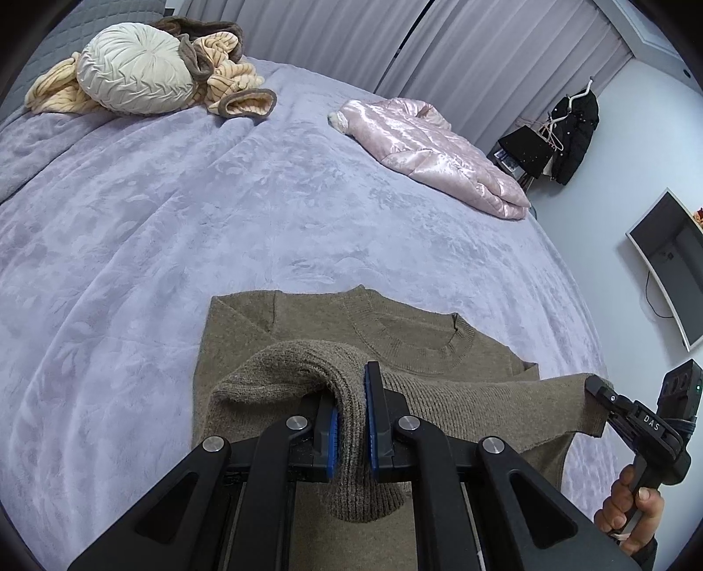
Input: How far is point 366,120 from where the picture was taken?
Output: The z-distance from the camera to point 366,120 is 58.5 cm.
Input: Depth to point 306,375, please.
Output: From where the picture was taken, point 306,375 is about 9.7 cm away.
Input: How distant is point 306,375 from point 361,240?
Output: Measured point to point, point 361,240 and point 306,375 are 28.2 cm apart.
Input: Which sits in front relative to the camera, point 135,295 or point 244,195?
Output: Between point 135,295 and point 244,195, the one closer to the camera is point 135,295.
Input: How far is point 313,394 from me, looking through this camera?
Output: From where the picture was taken, point 313,394 is about 9.3 cm away.
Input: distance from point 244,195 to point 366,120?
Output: Between point 244,195 and point 366,120, the distance is 45.3 cm.
